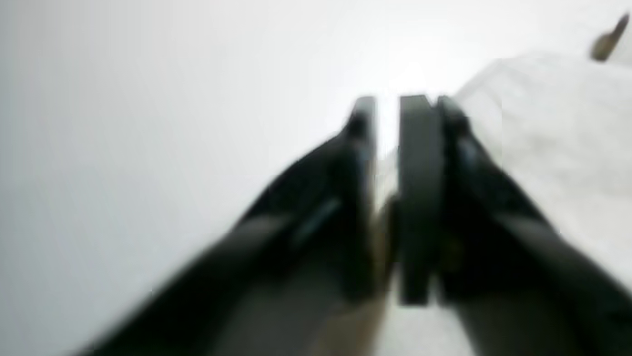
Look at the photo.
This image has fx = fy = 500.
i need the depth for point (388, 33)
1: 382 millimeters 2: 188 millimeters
2: 188 millimeters
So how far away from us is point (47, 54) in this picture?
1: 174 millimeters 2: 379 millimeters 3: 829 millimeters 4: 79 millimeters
1: 174 millimeters
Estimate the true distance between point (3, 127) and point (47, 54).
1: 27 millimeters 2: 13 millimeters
1: 27 millimeters
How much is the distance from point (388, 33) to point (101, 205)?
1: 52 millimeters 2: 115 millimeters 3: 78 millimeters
2: 115 millimeters
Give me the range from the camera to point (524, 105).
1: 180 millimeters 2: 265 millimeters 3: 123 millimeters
1: 180 millimeters
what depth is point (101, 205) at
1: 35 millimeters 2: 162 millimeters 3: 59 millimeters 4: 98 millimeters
2: 162 millimeters
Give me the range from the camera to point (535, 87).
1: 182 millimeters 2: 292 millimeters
1: 182 millimeters
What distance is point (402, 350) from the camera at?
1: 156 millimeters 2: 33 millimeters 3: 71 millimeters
1: 156 millimeters
